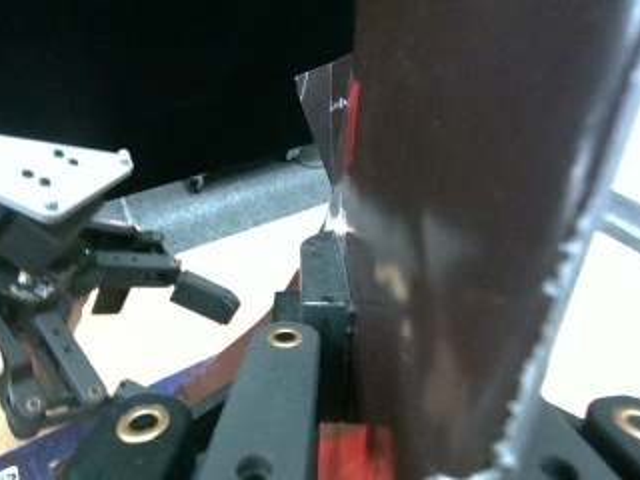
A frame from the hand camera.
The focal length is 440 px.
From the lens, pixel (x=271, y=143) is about 59.8 in away.
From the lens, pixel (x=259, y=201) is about 61.3 in away.
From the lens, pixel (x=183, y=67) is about 47.1 in away.
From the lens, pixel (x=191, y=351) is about 12.8 in away.
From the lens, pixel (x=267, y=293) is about 14.6 in away.
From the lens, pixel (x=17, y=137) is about 42.7 in away.
